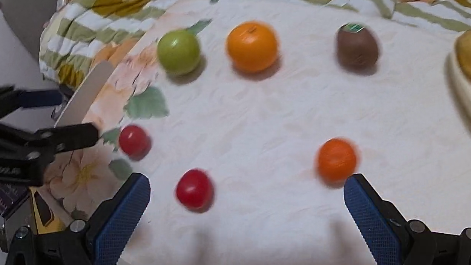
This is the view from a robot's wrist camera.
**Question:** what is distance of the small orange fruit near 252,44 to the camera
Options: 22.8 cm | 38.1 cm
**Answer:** 22.8 cm

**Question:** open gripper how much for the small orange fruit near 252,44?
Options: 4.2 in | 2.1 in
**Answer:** 2.1 in

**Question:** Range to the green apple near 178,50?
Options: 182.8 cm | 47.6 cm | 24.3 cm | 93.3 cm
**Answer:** 24.3 cm

